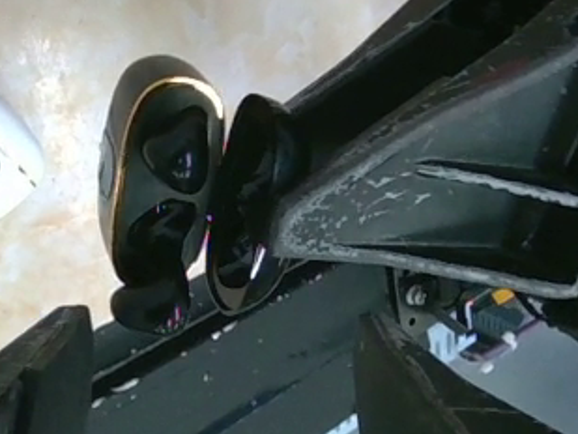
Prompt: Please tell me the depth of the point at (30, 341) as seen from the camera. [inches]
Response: 4.8 in

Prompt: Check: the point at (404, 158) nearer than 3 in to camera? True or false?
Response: false

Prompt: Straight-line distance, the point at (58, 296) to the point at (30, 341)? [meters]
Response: 0.273 m

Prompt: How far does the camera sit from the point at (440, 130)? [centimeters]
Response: 17.8 cm

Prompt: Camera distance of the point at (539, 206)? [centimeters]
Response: 20.2 cm

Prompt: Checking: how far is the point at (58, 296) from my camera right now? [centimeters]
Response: 38.5 cm

